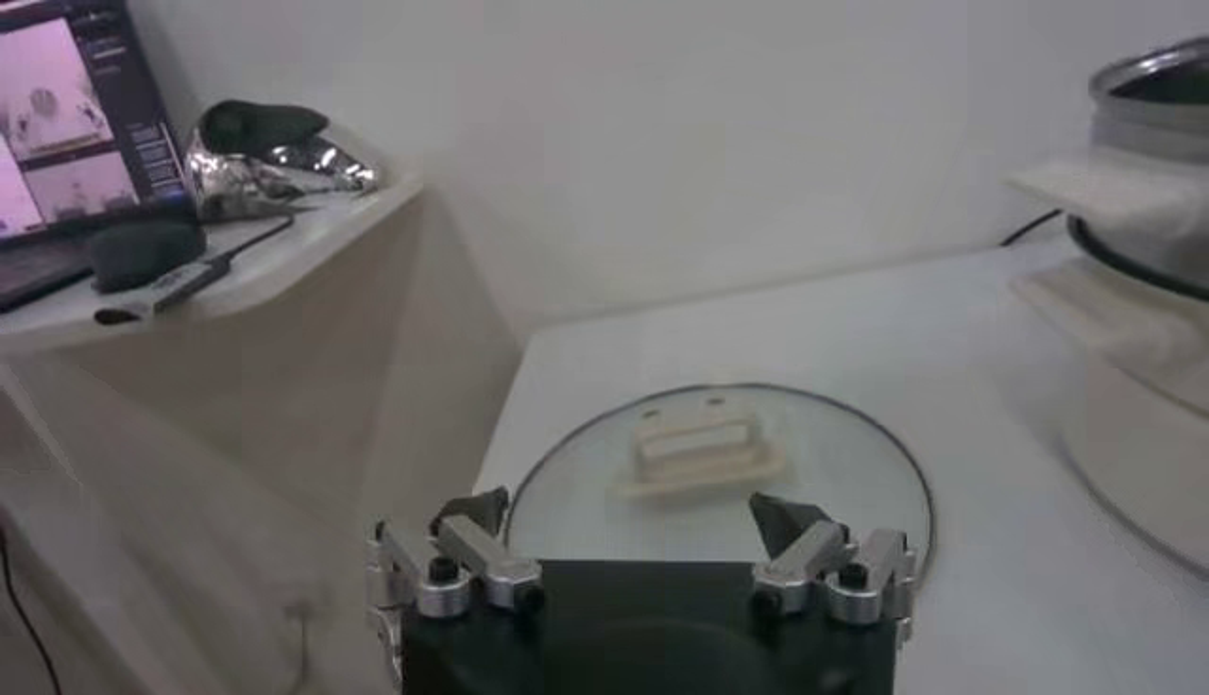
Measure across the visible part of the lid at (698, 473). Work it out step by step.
Real size ~ 28.0 cm
Edges: (536, 466), (926, 484)
Apparent size = sqrt((926 - 536)**2 + (484 - 466)**2) = 390 px
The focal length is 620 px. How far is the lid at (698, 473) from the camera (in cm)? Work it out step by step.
Distance = focal length * real size / apparent size = 620 * 28.0 / 390 = 44.5 cm
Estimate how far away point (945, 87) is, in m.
0.612
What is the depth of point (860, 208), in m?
0.671
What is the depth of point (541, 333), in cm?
72.9
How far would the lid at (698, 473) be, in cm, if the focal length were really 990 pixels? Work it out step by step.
Distance = focal length * real size / apparent size = 990 * 28.0 / 390 = 71.1 cm
